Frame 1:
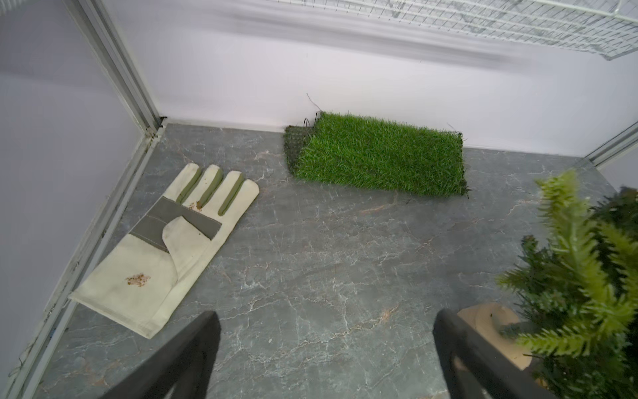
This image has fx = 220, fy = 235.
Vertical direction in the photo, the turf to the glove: down.
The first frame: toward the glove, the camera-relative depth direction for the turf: closer
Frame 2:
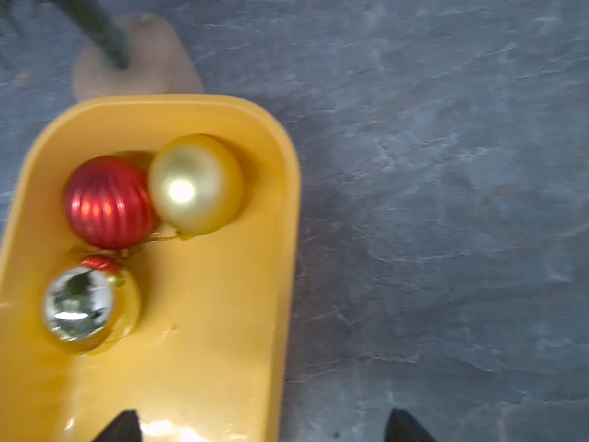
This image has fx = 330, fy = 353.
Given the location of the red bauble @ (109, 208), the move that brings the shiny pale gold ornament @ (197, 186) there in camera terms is 5.6 cm to the left, 1.1 cm down and 1.0 cm forward.
